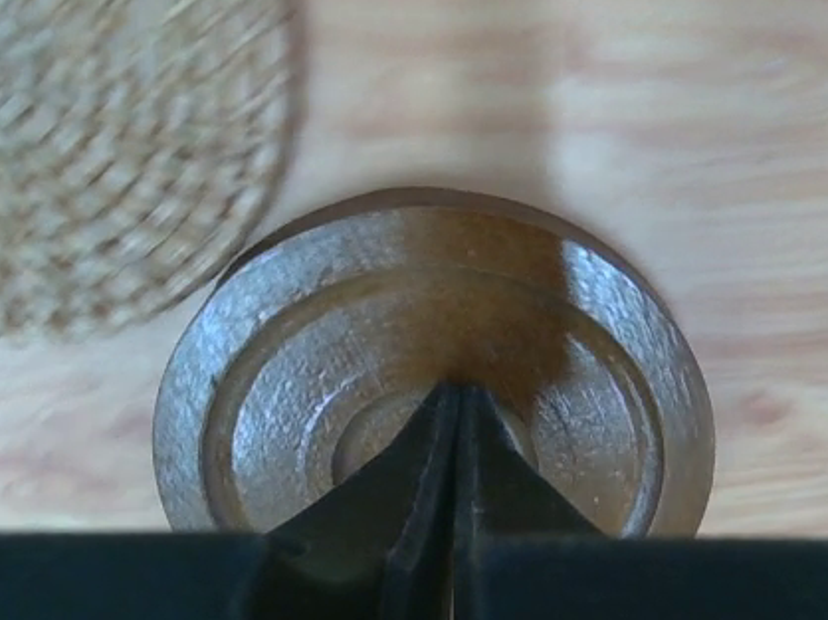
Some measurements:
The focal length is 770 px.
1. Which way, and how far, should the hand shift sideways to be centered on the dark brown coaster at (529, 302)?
right by 1.3 centimetres
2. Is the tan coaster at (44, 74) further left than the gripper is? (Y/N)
Y
